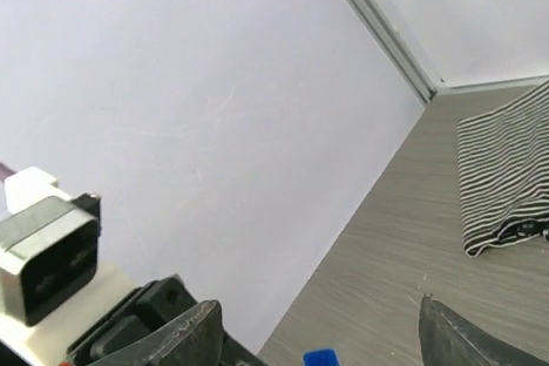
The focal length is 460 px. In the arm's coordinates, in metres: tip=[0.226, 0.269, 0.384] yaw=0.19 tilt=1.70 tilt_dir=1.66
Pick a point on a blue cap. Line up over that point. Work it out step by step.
Blue cap: pixel (320, 363)
Going straight down, the gripper lands: below the image
Offset right in the image ≈ -0.023 m
Offset up in the image ≈ 0.006 m
Image right, in the arm's axes = (cos(yaw), sin(yaw)) = (cos(0.19), sin(0.19)) = (0.982, 0.189)
Image up, in the arm's axes = (-sin(yaw), cos(yaw)) = (-0.189, 0.982)
Move = offset right · image right + offset up · image up = -0.023 · (0.982, 0.189) + 0.006 · (-0.189, 0.982) = (-0.024, 0.002) m
Goal = tip + move = (0.226, 0.269) + (-0.024, 0.002) = (0.202, 0.271) m
Distance to move = √((-0.024)² + 0.002²) = 0.024 m
Lined up before the move (within 0.02 m)? 0.024 ≥ 0.02, so no
